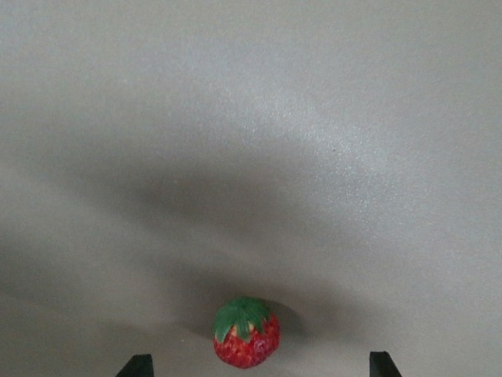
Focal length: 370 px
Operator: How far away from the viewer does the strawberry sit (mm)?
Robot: 162
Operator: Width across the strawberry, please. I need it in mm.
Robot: 29
